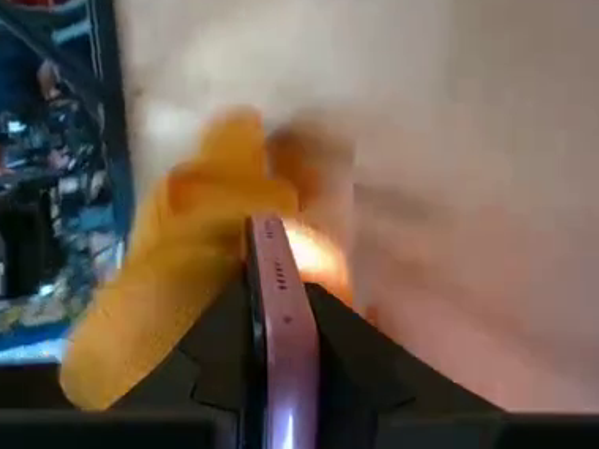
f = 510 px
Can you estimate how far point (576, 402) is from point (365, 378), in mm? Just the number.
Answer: 72
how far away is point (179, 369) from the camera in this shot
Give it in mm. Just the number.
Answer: 66
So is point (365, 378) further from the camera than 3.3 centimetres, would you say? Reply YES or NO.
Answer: YES.
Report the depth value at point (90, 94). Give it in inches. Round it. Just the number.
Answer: 21
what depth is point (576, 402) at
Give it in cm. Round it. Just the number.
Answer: 12
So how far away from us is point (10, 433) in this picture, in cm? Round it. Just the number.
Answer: 3
